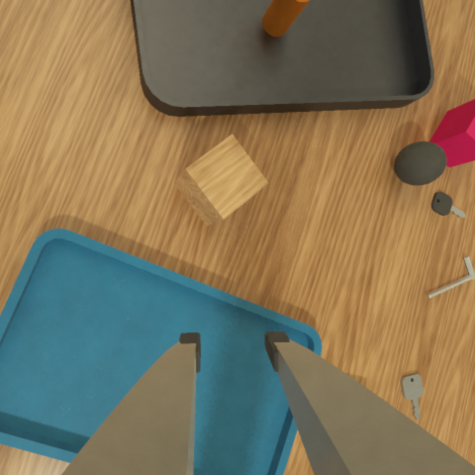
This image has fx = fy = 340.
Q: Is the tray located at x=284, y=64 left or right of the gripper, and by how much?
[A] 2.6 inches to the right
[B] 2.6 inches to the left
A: [A] 2.6 inches to the right
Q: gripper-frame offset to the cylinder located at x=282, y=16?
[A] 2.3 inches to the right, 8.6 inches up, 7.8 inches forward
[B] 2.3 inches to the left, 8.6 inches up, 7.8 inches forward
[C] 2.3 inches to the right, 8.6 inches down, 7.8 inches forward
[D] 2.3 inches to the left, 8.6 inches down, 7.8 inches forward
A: [A] 2.3 inches to the right, 8.6 inches up, 7.8 inches forward
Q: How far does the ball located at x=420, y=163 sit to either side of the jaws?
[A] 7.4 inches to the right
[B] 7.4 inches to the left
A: [A] 7.4 inches to the right
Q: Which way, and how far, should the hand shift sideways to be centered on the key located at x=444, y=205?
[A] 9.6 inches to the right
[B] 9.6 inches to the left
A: [A] 9.6 inches to the right
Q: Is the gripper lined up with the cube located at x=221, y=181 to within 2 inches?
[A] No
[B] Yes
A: [A] No
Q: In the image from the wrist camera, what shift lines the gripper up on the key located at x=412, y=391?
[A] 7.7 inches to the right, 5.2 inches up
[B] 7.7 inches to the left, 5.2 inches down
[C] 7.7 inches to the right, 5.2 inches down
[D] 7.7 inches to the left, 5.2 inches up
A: [C] 7.7 inches to the right, 5.2 inches down
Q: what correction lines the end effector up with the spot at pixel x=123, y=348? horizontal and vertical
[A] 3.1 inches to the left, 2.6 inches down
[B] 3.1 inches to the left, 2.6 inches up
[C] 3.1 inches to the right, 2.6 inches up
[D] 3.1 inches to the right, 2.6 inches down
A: [A] 3.1 inches to the left, 2.6 inches down
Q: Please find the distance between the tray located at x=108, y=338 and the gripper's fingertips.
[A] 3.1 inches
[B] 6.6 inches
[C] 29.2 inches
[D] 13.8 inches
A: [B] 6.6 inches
